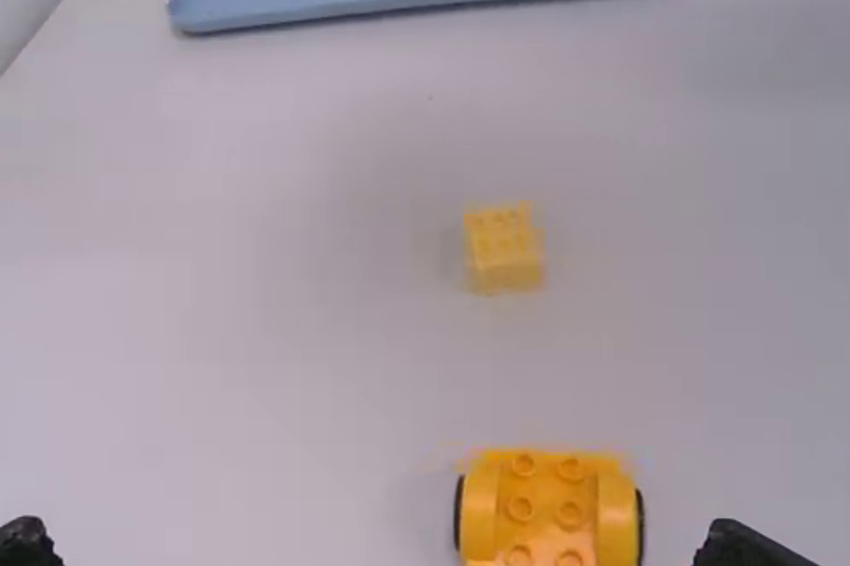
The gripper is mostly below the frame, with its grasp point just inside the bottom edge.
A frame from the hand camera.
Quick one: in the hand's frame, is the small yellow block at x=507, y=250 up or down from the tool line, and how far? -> 3.1 centimeters down
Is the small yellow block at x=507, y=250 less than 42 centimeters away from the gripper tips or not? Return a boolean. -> true
